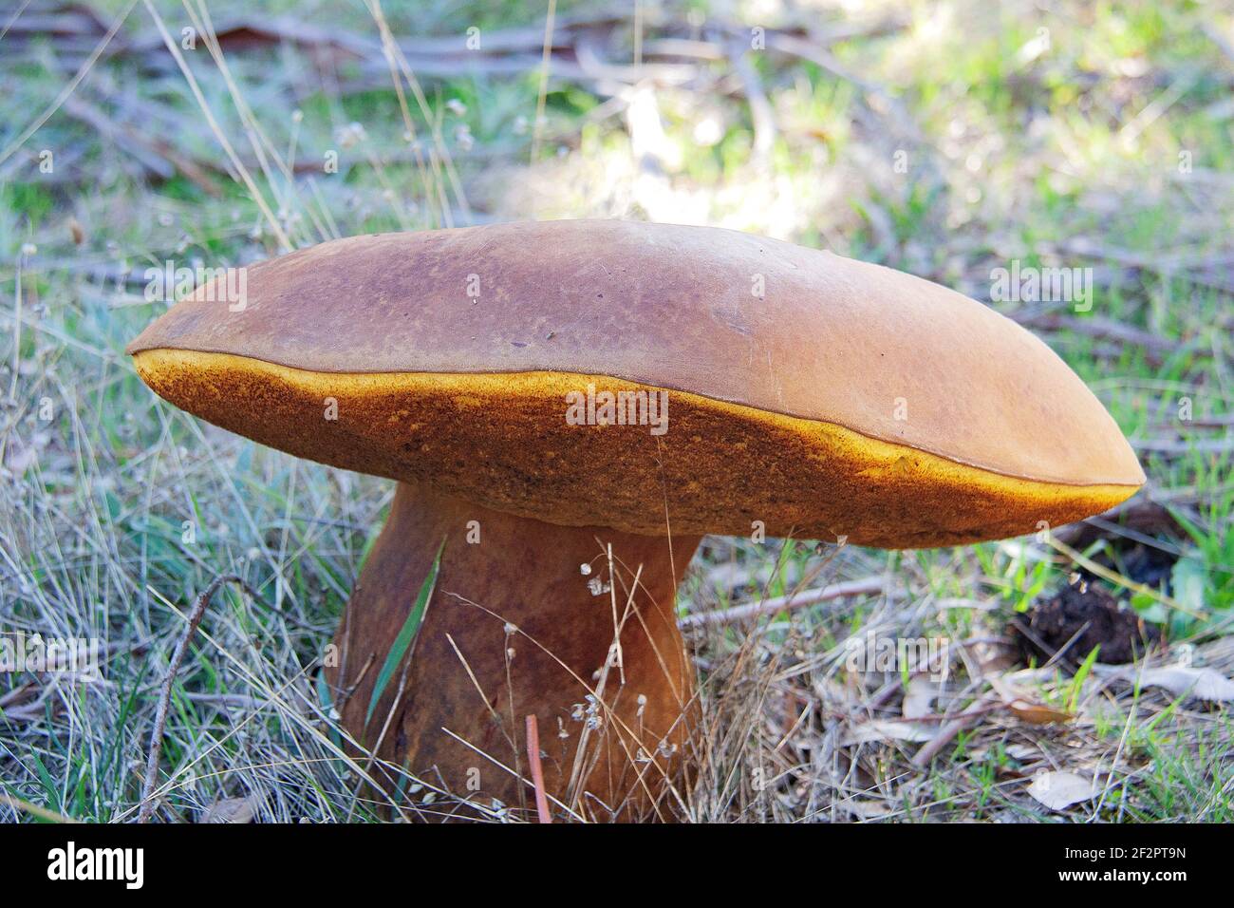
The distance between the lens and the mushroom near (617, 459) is 30.5 cm.
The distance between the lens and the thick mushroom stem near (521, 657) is 36.3 cm.
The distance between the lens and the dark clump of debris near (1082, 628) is 45.1 cm.
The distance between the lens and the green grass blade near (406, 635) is 36.8 cm.
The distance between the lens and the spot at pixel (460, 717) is 36.4 cm.
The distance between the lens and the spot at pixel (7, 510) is 43.3 cm.
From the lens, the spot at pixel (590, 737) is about 36.7 cm away.
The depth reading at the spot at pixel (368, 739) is 37.3 cm.
